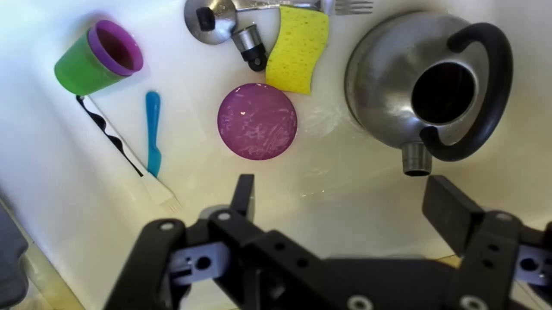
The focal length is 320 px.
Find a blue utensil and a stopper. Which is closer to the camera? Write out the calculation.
Blue utensil: at (153, 134), depth ≈ 52.7 cm
Stopper: at (250, 45), depth ≈ 44.8 cm
Depths: 44.8 < 52.7
Closer to the camera: stopper
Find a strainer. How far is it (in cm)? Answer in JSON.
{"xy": [211, 22], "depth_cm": 42.7}
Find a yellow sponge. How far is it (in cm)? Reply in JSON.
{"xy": [297, 49], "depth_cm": 45.8}
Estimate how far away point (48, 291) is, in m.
0.439
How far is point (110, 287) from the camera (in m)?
0.503
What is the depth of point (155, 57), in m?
0.481
